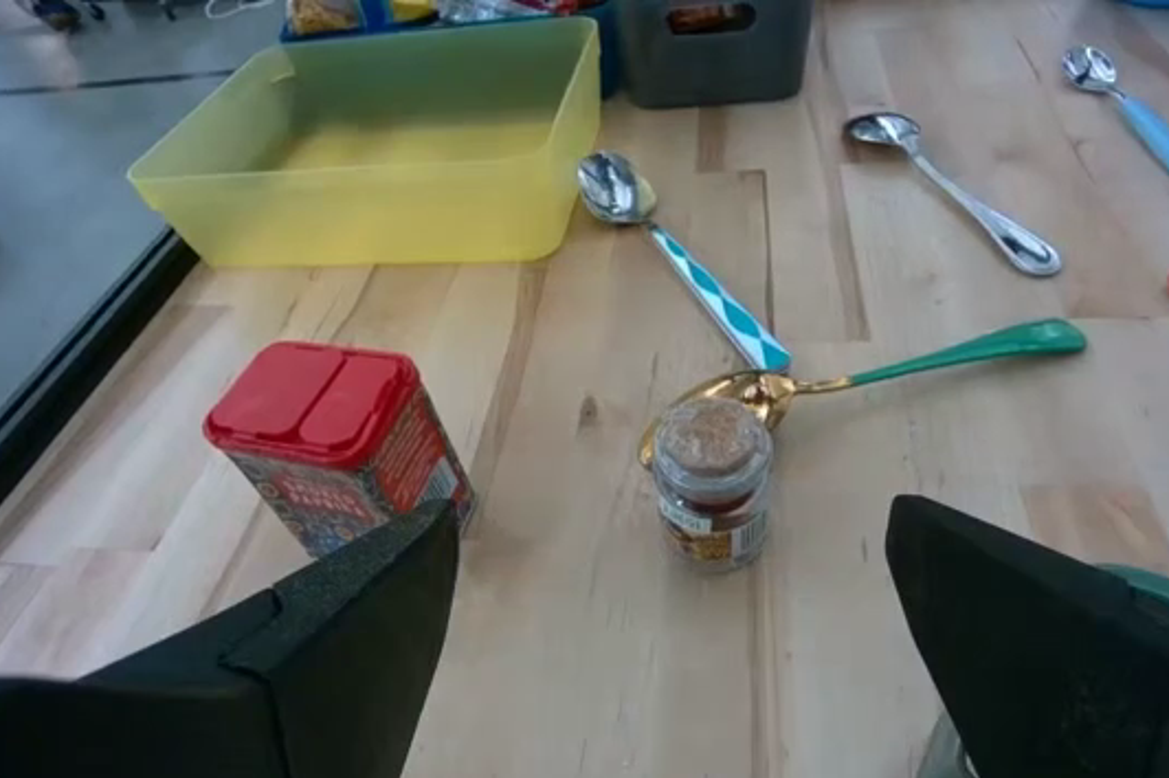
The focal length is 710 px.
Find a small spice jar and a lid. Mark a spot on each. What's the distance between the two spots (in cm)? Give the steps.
Small spice jar: pixel (715, 451), depth ~ 22.8 cm
Lid: pixel (313, 398), depth ~ 23.2 cm
Gap in the image plane ~ 13.2 cm
Depth gap = 23.2 - 22.8 = 0.4 cm
Distance = sqrt(gap in the image plane**2 + depth gap**2) = sqrt(13.2**2 + 0.4**2) = 13.2 cm
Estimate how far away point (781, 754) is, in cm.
21.6
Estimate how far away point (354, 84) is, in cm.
52.5
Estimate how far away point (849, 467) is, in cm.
28.2
